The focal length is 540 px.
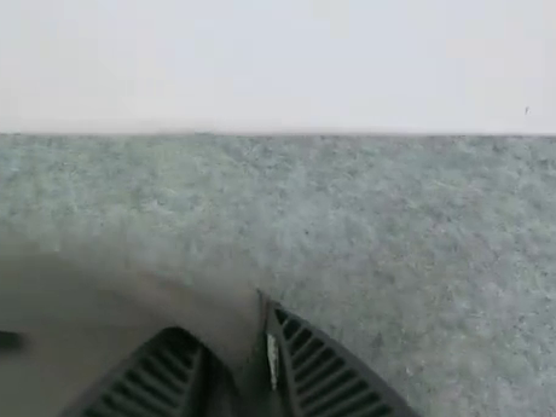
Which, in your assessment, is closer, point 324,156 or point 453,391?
point 453,391

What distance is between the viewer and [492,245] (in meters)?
0.320

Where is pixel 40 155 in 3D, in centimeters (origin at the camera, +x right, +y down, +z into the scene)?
(-13.9, -3.1, 32.1)

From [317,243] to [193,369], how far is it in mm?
206

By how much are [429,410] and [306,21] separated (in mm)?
211

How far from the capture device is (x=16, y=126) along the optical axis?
0.332 m

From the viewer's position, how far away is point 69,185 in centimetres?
31.1

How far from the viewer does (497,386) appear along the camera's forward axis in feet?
0.890

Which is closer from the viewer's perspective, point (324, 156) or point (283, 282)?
point (283, 282)

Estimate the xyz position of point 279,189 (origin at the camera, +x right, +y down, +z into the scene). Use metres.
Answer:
(0.001, -0.012, 0.326)

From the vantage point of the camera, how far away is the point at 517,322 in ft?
0.960

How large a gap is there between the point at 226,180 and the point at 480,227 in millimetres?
155

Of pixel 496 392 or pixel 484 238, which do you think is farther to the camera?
pixel 484 238

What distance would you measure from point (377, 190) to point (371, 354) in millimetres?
105

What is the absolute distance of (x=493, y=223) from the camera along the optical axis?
33.0cm

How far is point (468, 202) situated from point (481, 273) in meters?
0.050

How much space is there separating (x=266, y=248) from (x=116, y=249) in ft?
0.263

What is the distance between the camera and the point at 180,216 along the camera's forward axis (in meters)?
0.308

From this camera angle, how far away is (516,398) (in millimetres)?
269

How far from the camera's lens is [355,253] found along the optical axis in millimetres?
305

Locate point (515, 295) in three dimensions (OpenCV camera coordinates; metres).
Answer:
(0.132, 0.048, 0.302)
